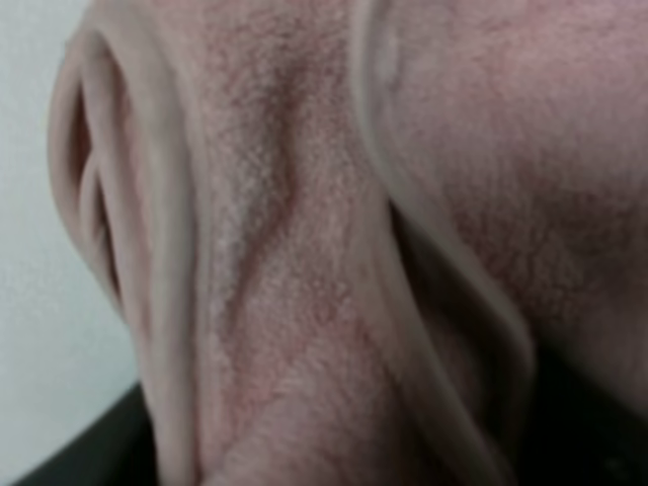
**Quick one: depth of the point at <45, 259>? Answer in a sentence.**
In camera coordinates, the point at <45, 259> has a depth of 110 mm.

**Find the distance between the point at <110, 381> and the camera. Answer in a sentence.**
The point at <110, 381> has a depth from the camera of 114 mm.

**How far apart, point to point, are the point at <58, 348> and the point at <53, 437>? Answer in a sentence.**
The distance separating the point at <58, 348> and the point at <53, 437> is roughly 15 mm.

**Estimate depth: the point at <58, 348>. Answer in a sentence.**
The point at <58, 348> appears at a camera distance of 111 mm.

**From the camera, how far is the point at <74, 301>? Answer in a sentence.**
The distance from the camera to the point at <74, 301> is 111 mm.

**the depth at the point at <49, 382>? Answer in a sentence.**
From the look of it, the point at <49, 382> is 108 mm from the camera.

